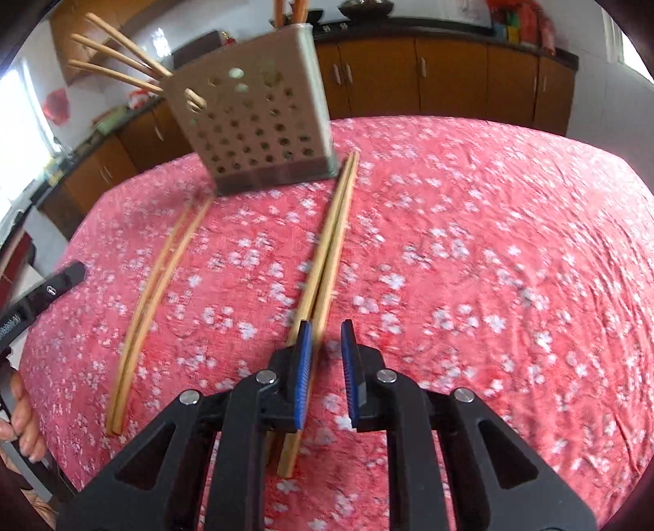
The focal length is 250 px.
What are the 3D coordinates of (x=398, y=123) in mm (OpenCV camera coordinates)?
(93, -185, 283)

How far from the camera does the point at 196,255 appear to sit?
197 mm

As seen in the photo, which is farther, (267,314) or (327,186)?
(327,186)

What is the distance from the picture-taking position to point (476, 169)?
0.203 meters

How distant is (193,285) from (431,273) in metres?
0.171

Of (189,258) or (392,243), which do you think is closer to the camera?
(392,243)

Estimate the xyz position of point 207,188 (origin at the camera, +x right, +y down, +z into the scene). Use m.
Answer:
(-0.142, -0.092, 0.268)

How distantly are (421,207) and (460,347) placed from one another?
0.365 feet

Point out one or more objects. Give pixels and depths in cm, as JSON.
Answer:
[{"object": "perforated metal utensil holder", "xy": [262, 131], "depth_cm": 18.7}]

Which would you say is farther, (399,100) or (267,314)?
(399,100)

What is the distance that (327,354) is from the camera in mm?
128

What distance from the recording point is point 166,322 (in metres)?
0.159

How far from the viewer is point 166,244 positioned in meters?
0.215

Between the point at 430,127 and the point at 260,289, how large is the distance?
0.281 m

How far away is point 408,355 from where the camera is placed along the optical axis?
0.391 feet

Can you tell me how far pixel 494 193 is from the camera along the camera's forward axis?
0.179m

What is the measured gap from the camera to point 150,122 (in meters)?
1.101

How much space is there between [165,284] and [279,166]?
14.6 centimetres
